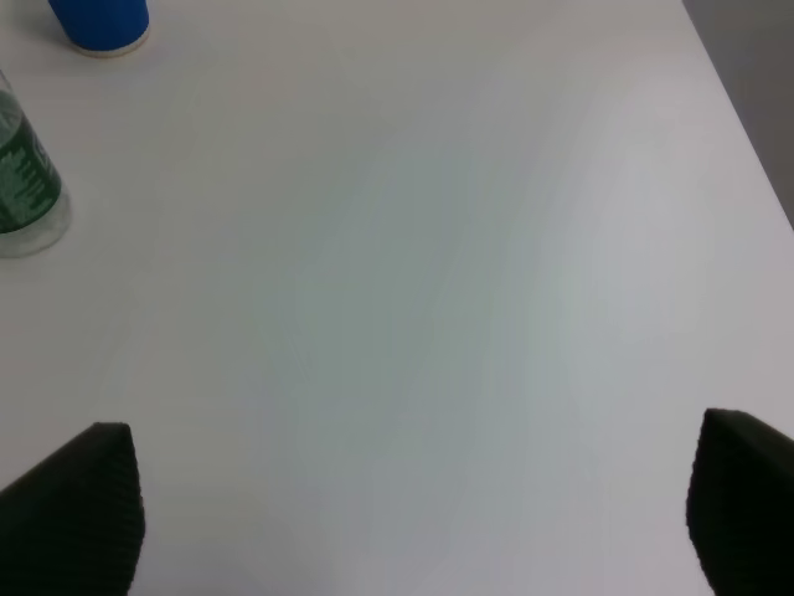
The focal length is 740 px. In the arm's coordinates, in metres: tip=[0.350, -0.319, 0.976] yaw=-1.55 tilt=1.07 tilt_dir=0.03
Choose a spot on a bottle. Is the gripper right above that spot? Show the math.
Bottle: at (34, 195)
Going straight down, the gripper lands: below the image
Offset right in the image ≈ -0.190 m
Offset up in the image ≈ 0.235 m
Image right, in the arm's axes = (cos(yaw), sin(yaw)) = (cos(-1.55), sin(-1.55)) = (0.021, -1.000)
Image up, in the arm's axes = (-sin(yaw), cos(yaw)) = (1.000, 0.021)
Move = offset right · image right + offset up · image up = -0.190 · (0.021, -1.000) + 0.235 · (1.000, 0.021) = (0.231, 0.195) m
Goal = tip + move = (0.350, -0.319) + (0.231, 0.195) = (0.581, -0.124) m
Distance to move = √(0.231² + 0.195²) = 0.302 m
Lined up (within 0.02 m)? 0.302 ≥ 0.02, so no
